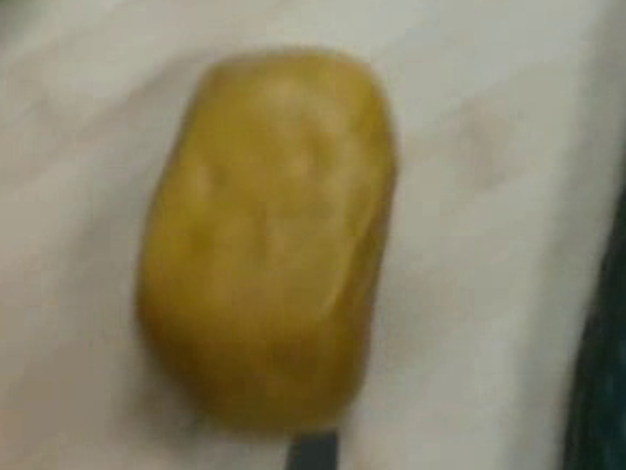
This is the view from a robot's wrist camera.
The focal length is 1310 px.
Distance to point x=501, y=35 exceeds distance to the potato near x=265, y=237 by how much? Give it in millimetres. Digits only.
=> 59
Say whether point x=380, y=304 is located less than 140 mm from the camera that shot this. Answer yes or no.
=> no
Please report the distance between the lens and point x=566, y=325. Give it in millimetres. Digits only.
=> 338
What is the depth value of point x=505, y=282? Give it in millimetres. Digits only.
=> 341
From the camera, how far is point x=278, y=295? Give it in millimetres. Digits only.
=> 292
distance the potato near x=265, y=237 and point x=380, y=304
Give it in millimetres. Digits only.
=> 57
